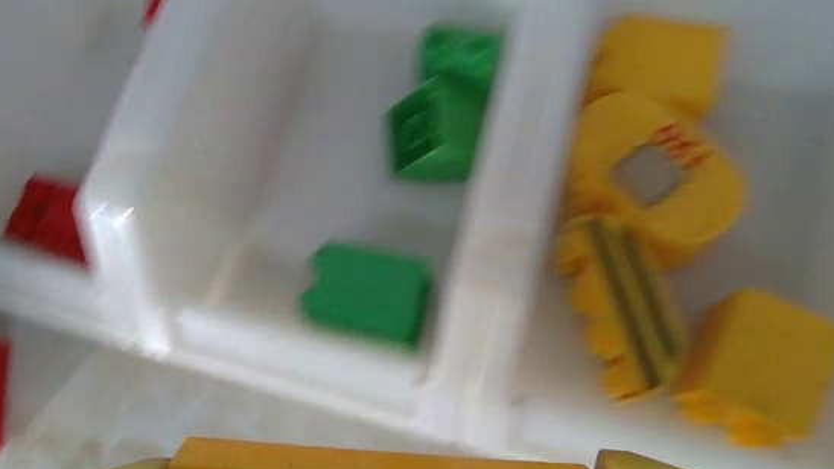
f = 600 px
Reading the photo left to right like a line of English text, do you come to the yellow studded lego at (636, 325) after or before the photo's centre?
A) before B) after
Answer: B) after
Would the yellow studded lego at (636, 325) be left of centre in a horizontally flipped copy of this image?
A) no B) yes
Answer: B) yes
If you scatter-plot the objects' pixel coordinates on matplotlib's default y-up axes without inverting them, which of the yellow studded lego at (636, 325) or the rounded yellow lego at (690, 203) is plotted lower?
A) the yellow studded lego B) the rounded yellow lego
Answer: B) the rounded yellow lego
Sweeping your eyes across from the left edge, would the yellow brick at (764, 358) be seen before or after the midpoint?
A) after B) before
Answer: A) after
